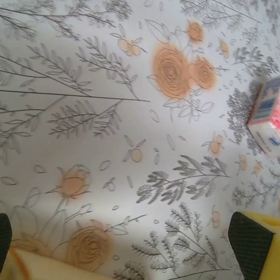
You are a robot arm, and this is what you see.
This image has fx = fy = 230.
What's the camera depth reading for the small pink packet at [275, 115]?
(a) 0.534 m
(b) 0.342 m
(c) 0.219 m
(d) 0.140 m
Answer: (c)
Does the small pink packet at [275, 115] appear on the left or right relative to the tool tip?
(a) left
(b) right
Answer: (b)
